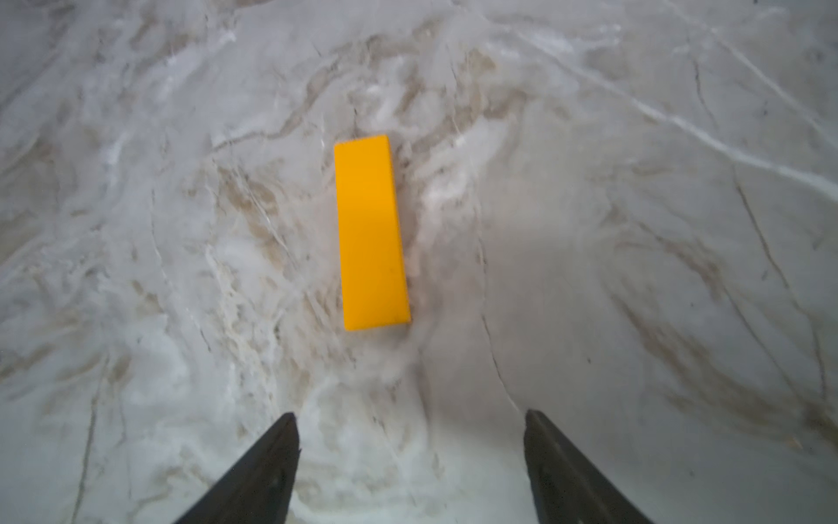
- the orange-yellow block length estimate (cm): 9
- the orange-yellow block depth from viewpoint (cm): 13
- the orange-yellow block - width (cm): 3
